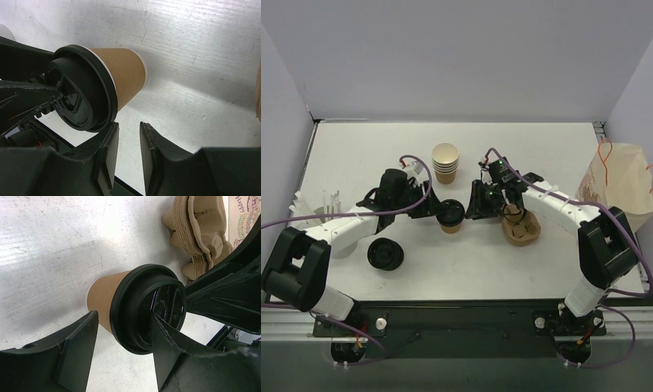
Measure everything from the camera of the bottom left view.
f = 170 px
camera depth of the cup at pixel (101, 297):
6.7 inches
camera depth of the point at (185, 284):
13.9 inches
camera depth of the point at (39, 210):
6.9 inches
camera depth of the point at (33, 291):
7.1 inches
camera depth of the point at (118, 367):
10.4 inches
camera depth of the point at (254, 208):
15.9 inches
